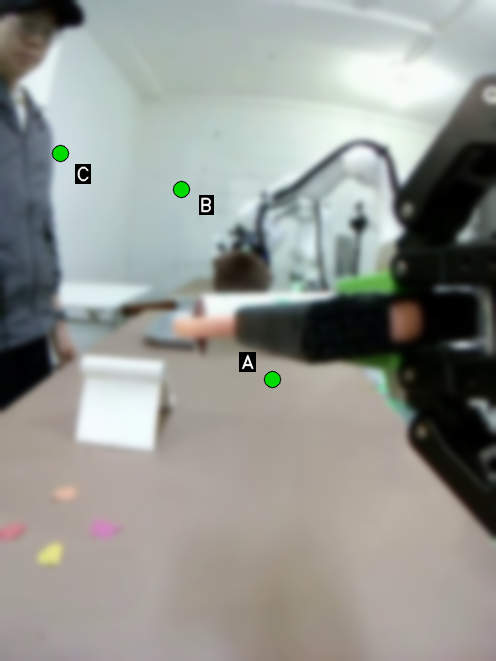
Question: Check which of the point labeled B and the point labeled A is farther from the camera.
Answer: point labeled B

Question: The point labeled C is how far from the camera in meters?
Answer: 2.17

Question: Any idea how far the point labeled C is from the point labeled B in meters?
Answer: 1.74

